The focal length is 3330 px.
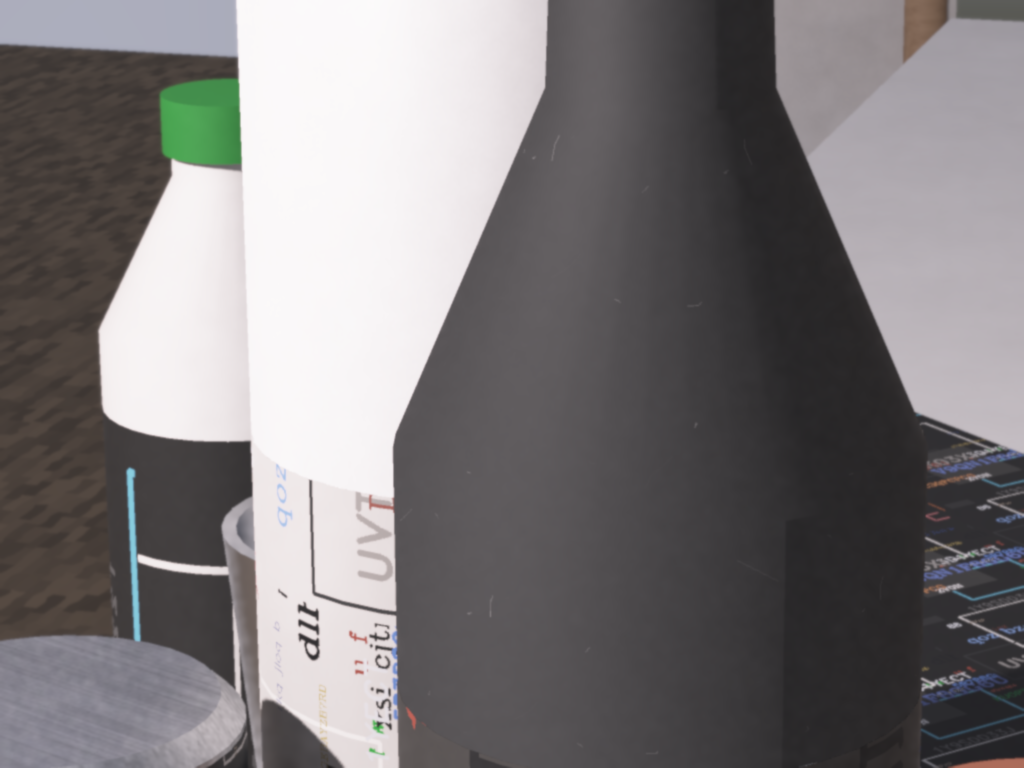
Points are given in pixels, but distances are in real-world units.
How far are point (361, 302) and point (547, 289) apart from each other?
3.85 inches

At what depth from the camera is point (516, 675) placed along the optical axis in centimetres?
45.1

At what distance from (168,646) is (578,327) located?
33.0 cm

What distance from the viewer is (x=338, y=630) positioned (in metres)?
0.56

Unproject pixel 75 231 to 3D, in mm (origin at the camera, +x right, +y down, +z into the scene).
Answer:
(-590, -206, 4500)

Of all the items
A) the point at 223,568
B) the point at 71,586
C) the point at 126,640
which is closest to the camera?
the point at 126,640

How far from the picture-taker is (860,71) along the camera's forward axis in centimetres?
217.3

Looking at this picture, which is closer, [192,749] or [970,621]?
[192,749]

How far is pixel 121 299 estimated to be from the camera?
0.75 metres

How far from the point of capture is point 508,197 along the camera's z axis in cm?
45.8

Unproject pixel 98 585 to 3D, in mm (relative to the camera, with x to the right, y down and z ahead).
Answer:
(-395, 192, 3180)

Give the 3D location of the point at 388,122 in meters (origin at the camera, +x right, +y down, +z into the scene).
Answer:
(-0.020, -0.042, 0.529)

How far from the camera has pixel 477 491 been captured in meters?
0.45

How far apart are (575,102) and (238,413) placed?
296 millimetres

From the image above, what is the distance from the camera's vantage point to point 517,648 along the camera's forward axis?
44.9 cm

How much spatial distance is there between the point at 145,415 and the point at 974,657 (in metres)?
0.19

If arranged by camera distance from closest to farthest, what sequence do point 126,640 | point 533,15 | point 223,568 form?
point 533,15
point 126,640
point 223,568

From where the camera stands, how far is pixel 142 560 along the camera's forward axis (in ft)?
2.47

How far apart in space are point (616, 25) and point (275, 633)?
0.561 feet

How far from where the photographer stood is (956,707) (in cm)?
72.2

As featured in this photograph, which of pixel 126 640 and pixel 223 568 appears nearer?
pixel 126 640

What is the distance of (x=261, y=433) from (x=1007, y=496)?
1.094 ft
